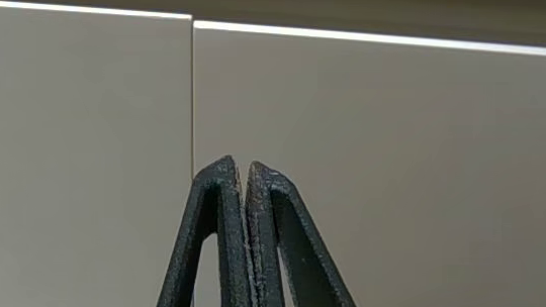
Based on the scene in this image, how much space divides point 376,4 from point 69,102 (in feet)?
0.473

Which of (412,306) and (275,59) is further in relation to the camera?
(412,306)

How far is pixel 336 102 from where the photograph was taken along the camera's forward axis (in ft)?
0.973

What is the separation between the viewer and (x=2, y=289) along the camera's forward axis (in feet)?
1.317

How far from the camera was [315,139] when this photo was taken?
310 mm

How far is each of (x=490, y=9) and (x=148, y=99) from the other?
149 millimetres

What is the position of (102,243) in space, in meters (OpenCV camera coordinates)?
(-0.098, 0.052, 0.365)

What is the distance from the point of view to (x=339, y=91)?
0.293 m

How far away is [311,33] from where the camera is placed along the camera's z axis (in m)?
0.279

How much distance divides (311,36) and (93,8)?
0.093 m

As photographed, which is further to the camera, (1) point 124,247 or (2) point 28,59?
(1) point 124,247

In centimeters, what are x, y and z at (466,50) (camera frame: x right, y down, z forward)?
(7.6, -4.1, 27.9)

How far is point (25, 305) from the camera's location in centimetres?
41.1

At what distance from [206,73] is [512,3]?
12.6 cm

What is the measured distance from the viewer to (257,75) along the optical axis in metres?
0.289

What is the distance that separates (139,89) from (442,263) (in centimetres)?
18.4

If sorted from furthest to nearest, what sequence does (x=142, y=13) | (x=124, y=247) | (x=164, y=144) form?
(x=124, y=247), (x=164, y=144), (x=142, y=13)

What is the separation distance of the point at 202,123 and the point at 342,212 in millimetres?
86

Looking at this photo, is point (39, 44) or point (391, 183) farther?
point (391, 183)

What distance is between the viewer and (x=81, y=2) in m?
0.278

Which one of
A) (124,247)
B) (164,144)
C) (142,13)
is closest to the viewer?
(142,13)

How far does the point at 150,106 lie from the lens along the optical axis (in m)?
0.303

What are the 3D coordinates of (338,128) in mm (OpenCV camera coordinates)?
(28, -11, 305)
